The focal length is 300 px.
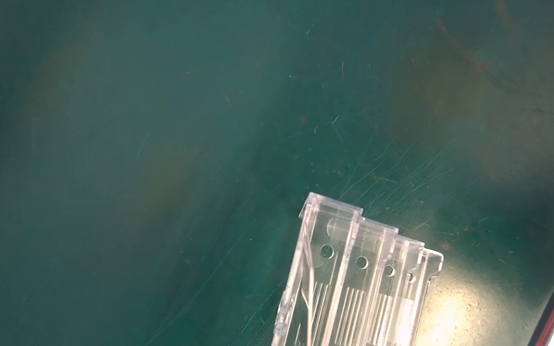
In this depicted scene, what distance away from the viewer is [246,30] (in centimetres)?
23.6

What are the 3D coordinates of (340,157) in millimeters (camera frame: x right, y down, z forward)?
(47, -9, 217)

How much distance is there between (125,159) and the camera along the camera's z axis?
0.727 feet

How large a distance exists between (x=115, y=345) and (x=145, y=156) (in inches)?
4.87

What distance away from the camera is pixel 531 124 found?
217 mm

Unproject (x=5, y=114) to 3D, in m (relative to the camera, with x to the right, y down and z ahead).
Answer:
(-0.187, -0.036, 0.229)

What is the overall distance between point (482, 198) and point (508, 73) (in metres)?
0.095

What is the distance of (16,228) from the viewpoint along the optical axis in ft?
0.708

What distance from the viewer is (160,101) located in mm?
228

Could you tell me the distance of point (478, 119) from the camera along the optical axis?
0.219 meters

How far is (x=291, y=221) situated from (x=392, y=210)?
7.5 cm

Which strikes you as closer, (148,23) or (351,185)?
(351,185)

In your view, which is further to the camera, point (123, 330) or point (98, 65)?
point (98, 65)

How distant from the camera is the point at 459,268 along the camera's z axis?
7.92 inches

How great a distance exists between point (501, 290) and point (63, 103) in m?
0.342

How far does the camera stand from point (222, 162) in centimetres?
21.9

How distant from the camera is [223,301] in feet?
0.665

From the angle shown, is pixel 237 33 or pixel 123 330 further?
pixel 237 33

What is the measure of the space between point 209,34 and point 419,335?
25.7 centimetres

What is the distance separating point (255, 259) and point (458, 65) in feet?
0.677

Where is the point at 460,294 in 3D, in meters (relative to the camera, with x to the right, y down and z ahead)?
(0.136, 0.084, 0.198)
